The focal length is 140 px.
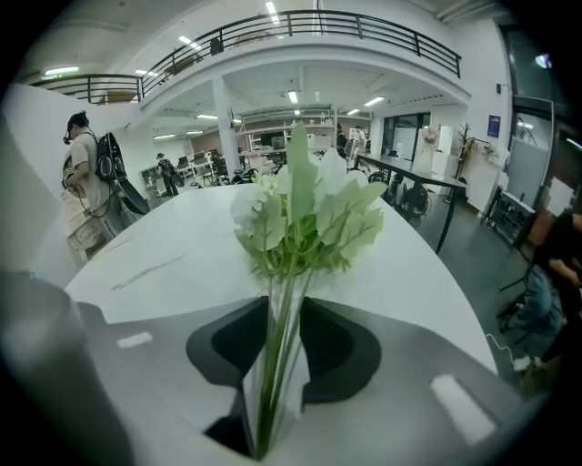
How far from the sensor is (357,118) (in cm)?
447.1

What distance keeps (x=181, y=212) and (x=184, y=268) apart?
0.258m

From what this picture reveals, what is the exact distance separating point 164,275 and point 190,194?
424 mm

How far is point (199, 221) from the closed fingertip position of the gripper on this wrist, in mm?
279

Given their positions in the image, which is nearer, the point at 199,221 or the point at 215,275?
the point at 215,275

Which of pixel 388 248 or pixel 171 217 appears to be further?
pixel 171 217

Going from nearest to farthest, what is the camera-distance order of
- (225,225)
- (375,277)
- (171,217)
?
(375,277)
(225,225)
(171,217)

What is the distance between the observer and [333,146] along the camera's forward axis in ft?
7.418

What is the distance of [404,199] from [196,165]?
23.726 ft

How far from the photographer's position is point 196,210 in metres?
0.341

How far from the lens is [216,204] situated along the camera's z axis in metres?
0.361

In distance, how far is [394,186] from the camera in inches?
66.36

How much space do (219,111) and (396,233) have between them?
3.115m

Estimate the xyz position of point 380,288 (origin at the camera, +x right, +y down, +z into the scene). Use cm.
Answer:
(10.4, 6.5, 13.1)

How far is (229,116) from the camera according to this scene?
199.2 cm

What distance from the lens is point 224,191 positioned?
0.447 m

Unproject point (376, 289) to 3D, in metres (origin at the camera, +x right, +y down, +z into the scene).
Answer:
(0.098, 0.066, 0.131)

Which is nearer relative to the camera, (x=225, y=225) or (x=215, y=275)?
(x=215, y=275)

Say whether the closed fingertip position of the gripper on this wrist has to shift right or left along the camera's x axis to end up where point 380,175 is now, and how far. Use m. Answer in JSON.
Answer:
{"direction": "right", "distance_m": 1.468}

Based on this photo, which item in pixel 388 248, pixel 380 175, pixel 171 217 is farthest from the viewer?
pixel 380 175

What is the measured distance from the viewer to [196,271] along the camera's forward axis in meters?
0.168

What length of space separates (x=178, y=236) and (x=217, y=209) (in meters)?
0.117

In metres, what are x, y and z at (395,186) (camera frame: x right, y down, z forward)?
(1.579, -0.656, 1.673)

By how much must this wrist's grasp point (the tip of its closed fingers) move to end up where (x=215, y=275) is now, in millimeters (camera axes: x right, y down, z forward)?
(-88, 5, 56)

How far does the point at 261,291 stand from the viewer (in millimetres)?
143

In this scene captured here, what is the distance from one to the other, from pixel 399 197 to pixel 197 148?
26.288 ft
